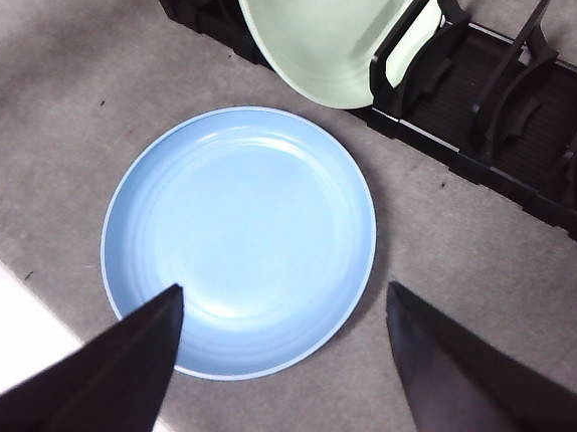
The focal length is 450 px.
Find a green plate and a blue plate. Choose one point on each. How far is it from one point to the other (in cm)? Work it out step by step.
Green plate: pixel (327, 20), depth: about 33.4 cm
Blue plate: pixel (239, 235), depth: about 34.2 cm
Offset in the image plane: about 17.2 cm
Depth offset = 34.2 - 33.4 = 0.8 cm
Straight-line distance = sqrt(offset in the image plane^2 + depth offset^2) = sqrt(17.2^2 + 0.8^2) = 17.2 cm
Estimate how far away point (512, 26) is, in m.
0.377
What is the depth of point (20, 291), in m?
0.358
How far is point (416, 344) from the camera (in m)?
0.096
